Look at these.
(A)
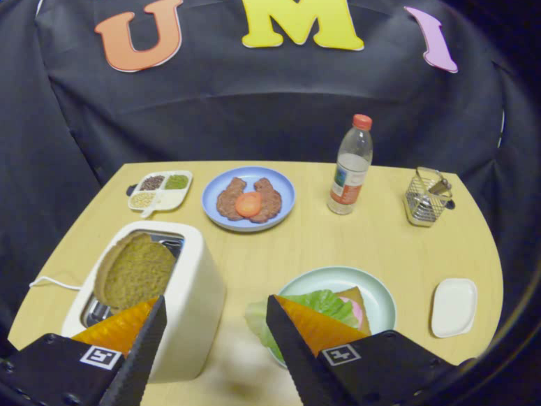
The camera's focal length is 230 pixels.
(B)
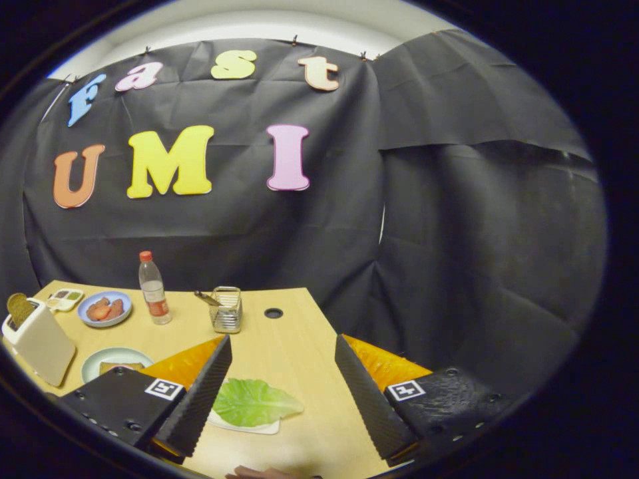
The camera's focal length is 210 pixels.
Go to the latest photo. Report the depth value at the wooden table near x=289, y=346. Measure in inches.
17.2

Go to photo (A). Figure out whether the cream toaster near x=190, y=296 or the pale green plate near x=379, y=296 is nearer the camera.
cream toaster

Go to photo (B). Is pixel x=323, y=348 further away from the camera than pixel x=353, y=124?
no

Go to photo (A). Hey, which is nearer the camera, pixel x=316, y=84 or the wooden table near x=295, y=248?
wooden table near x=295, y=248

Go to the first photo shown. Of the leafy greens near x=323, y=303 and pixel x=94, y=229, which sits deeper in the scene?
pixel x=94, y=229

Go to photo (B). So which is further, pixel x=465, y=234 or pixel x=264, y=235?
pixel x=264, y=235

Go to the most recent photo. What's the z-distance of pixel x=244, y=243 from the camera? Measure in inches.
31.3

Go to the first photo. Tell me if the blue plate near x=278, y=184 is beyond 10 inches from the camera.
yes

